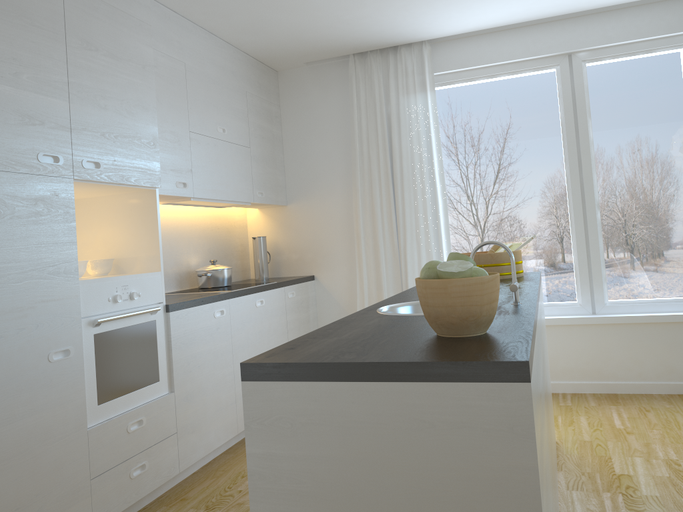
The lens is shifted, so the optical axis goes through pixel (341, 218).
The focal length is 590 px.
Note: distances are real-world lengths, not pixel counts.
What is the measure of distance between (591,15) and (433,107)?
129 cm

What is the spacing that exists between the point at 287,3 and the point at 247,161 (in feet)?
4.03

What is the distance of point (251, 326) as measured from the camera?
3815mm

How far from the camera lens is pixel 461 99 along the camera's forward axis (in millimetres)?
4625

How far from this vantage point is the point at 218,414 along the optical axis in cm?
336

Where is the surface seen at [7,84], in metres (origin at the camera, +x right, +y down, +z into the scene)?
(-1.25, -0.50, 2.21)

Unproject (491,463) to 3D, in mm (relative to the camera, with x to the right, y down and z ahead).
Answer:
(282, 459, 1105)

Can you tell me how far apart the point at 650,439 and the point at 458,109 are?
261 centimetres

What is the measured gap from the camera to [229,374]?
3.51 meters

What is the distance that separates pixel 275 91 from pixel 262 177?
0.83 metres

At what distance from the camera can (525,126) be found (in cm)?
447

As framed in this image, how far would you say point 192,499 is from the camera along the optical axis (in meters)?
2.89

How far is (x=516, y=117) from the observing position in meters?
4.49

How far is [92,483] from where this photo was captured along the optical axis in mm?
2432

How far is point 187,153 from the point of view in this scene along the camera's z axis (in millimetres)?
3656

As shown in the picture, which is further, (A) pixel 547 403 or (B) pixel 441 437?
(A) pixel 547 403

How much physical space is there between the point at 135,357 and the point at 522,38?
346 cm

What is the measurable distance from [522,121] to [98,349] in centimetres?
335

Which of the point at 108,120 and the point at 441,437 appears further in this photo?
the point at 108,120

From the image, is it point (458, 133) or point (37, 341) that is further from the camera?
point (458, 133)

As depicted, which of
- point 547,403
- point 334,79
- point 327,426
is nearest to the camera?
point 327,426

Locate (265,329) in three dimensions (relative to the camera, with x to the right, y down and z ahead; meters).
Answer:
(-0.52, 0.75, 4.00)

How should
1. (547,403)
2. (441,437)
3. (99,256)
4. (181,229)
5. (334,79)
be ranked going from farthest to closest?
1. (334,79)
2. (181,229)
3. (99,256)
4. (547,403)
5. (441,437)
